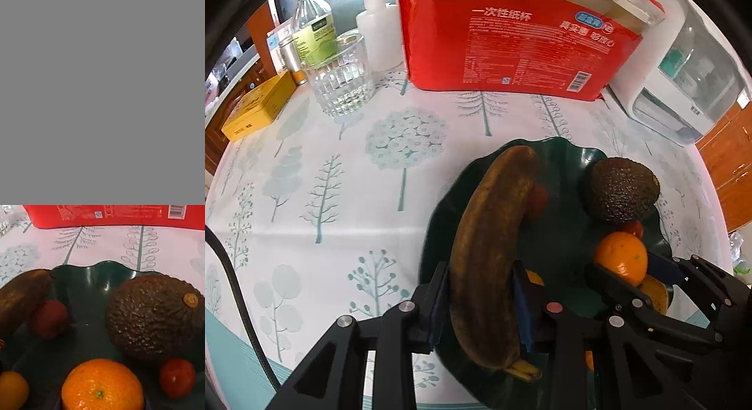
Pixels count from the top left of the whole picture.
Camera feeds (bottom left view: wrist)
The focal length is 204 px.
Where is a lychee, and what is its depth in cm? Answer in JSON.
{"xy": [49, 318], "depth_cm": 15.5}
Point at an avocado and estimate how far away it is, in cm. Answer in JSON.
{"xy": [154, 314], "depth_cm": 10.8}
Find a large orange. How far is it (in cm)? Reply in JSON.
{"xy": [101, 398], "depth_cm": 9.5}
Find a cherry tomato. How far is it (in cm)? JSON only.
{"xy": [178, 378], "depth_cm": 12.6}
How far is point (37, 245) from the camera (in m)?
0.253
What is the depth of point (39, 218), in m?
0.248
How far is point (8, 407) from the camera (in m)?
0.132
